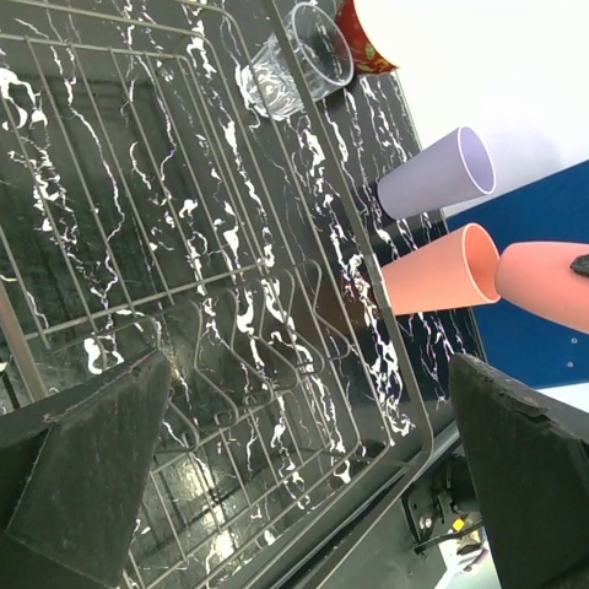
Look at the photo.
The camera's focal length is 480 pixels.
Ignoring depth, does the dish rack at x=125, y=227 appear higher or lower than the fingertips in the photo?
higher

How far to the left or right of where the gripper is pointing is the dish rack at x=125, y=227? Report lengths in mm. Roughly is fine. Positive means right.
-145

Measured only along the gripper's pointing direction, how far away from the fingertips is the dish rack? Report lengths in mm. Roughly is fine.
193

